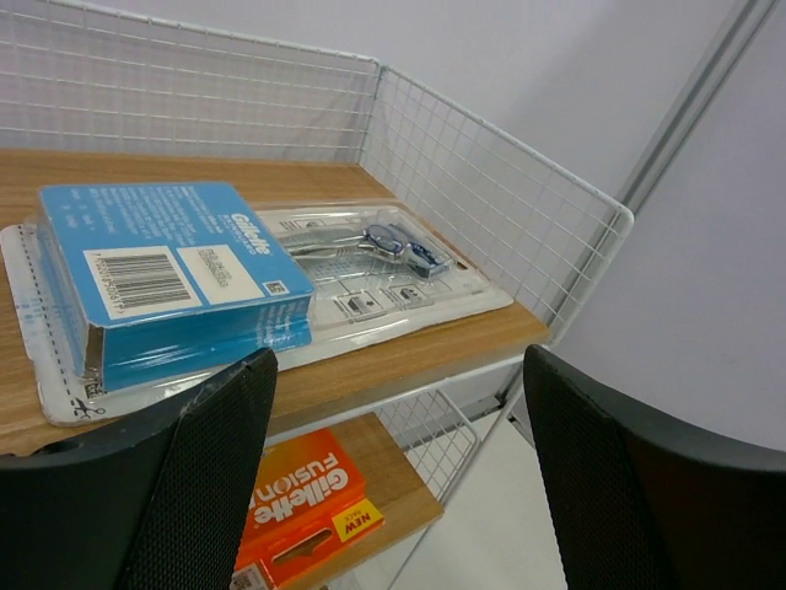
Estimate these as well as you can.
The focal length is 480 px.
Prompt: what's the forward distance to the blue pack from the fingertips along the gripper's pointing direction
In cm, please. Roughly is fine. Return JSON.
Response: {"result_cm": 2}

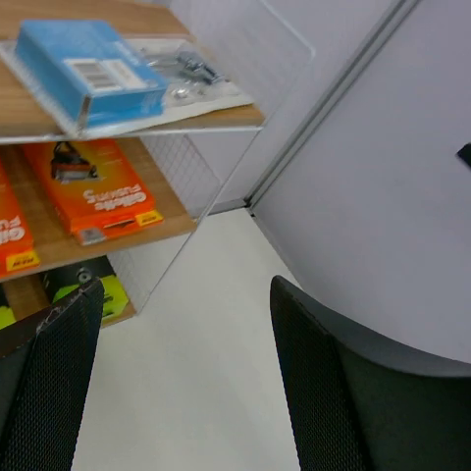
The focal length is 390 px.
Prompt: what's the forward distance to the blue pack from the fingertips along the gripper's pointing direction
In cm, please. Roughly is fine. Return JSON.
Response: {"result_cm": 14}

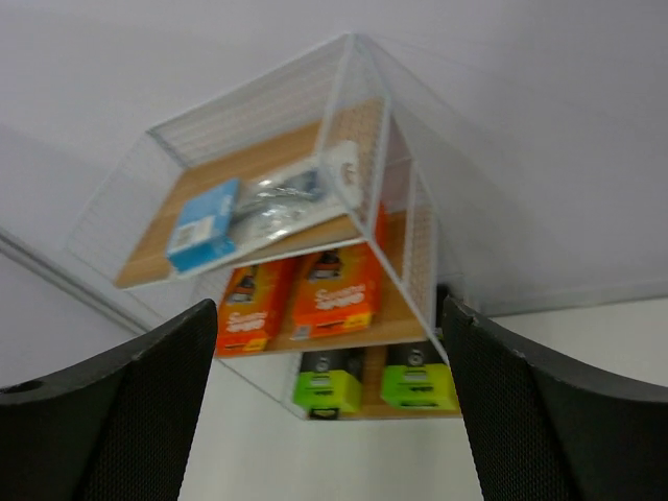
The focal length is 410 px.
Prompt: what's the forward distance to the blue pack from the fingertips along the gripper's pointing direction
In cm, please. Roughly is fine. Return JSON.
Response: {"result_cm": 16}

